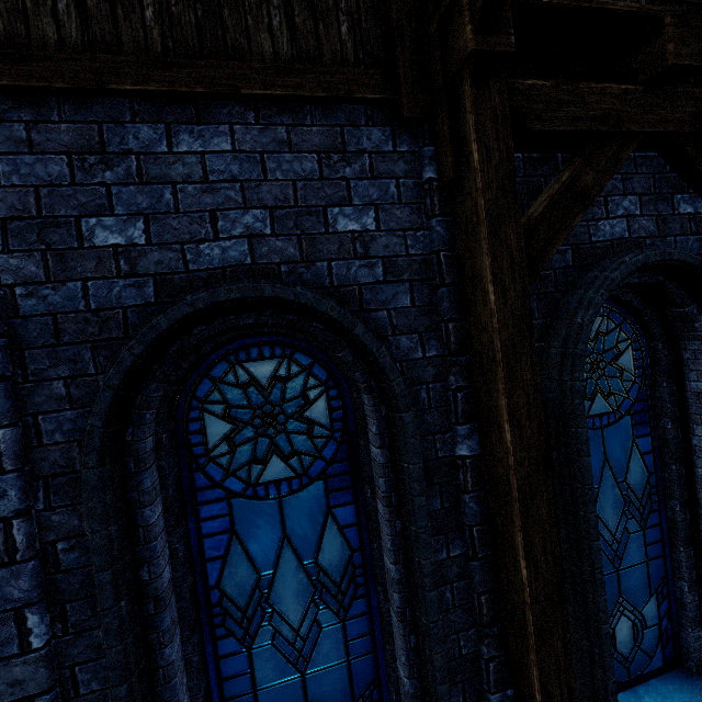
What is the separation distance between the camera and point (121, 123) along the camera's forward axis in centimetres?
206

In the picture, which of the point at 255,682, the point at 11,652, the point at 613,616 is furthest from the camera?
the point at 613,616

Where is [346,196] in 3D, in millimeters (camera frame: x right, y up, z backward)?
(-33, 1033, -2354)

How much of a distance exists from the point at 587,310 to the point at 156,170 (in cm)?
297

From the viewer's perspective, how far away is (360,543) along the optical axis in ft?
9.09

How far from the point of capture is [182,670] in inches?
86.0

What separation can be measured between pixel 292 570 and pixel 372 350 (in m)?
1.85

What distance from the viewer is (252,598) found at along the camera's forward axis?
2.59 metres

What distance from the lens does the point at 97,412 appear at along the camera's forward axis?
5.82 feet

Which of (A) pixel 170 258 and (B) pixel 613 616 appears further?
(B) pixel 613 616

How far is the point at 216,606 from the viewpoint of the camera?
2533 millimetres

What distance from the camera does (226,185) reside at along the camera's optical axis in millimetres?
2184

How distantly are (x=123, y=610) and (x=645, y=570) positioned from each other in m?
4.41

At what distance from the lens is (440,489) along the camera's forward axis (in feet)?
8.18

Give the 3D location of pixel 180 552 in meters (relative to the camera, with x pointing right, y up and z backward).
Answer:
(-1.16, -1.37, -2.39)

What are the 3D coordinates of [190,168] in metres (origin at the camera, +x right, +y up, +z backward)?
(-0.98, 1.11, -2.14)

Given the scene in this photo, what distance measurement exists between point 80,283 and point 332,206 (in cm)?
157

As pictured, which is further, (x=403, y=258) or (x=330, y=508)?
(x=330, y=508)

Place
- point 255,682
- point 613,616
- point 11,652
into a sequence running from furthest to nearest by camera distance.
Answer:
point 613,616
point 255,682
point 11,652

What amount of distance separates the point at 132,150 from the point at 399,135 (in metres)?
1.70

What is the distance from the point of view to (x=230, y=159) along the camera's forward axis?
2.19 m

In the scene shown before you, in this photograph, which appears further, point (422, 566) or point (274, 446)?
point (274, 446)

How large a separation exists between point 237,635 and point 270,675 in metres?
0.41
